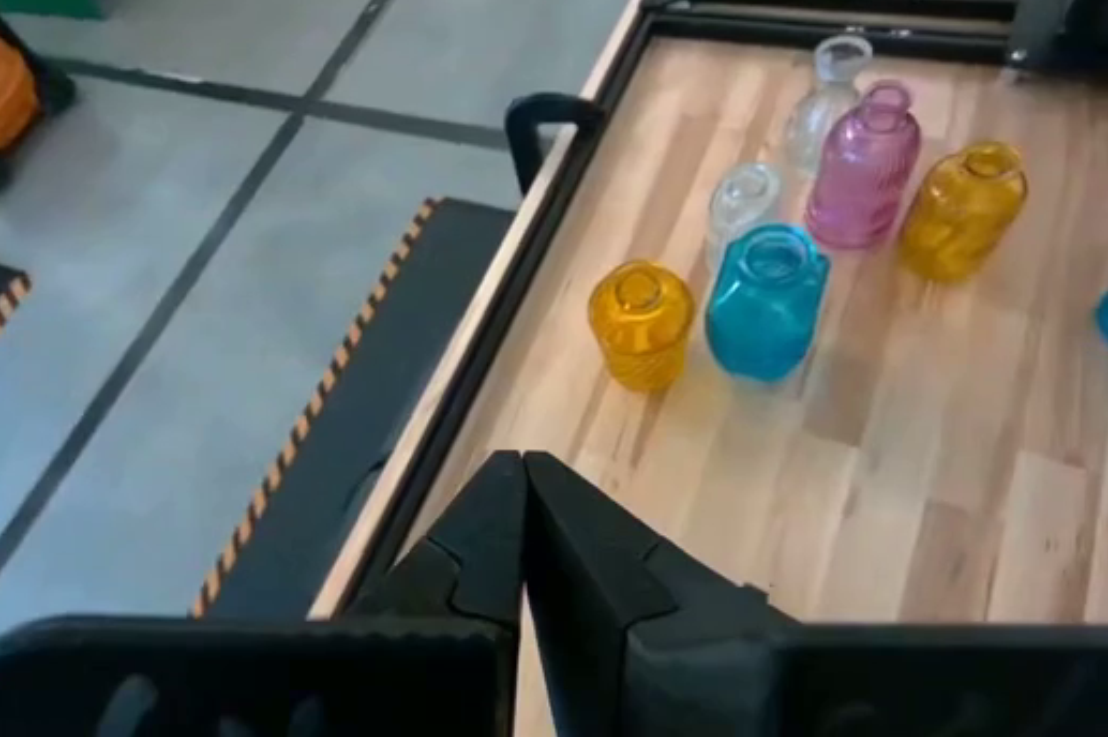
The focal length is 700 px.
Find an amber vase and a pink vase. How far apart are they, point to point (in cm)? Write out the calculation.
Amber vase: pixel (971, 193), depth ≈ 45.6 cm
Pink vase: pixel (873, 142), depth ≈ 47.3 cm
Offset across the image ≈ 6.8 cm
Depth offset = 47.3 - 45.6 = 1.7 cm
Straight-line distance = √(offset across the image² + depth offset²) = √(6.8² + 1.7²) = 7.0 cm
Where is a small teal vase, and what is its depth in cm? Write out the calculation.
Location: (772, 279)
Edge pixels: (713, 289), (818, 313)
Apparent span = √((818 - 713)² + (313 - 289)²) = 108 px
Actual span ≈ 6.4 cm
Distance = focal length · actual span / apparent span = 700 · 6.4 / 108 = 41.5 cm
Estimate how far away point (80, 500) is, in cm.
170.5
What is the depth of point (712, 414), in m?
0.511
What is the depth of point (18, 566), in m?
1.662
